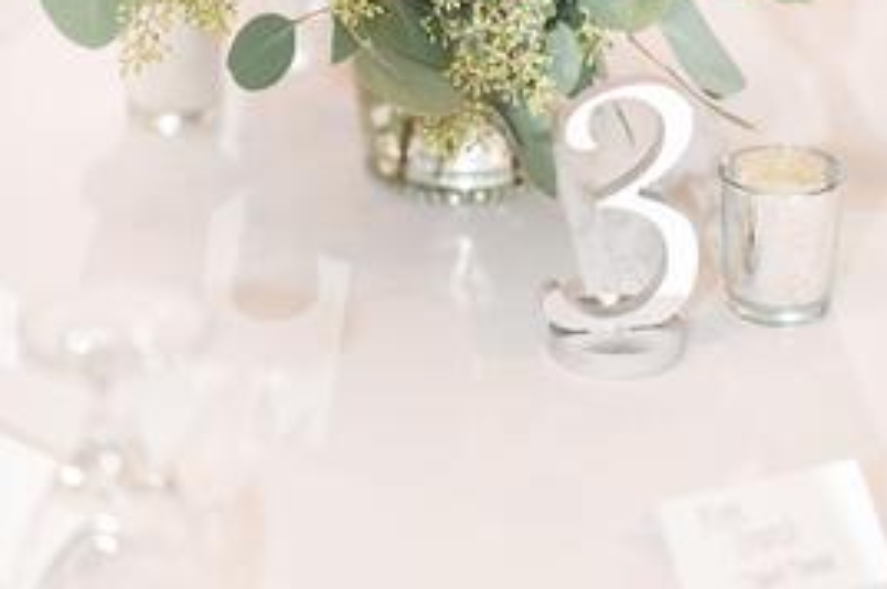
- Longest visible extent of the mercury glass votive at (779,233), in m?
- roughly 0.07 meters
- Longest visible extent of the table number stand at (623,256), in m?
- roughly 0.12 meters
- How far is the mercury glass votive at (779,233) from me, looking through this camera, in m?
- roughly 1.33 meters
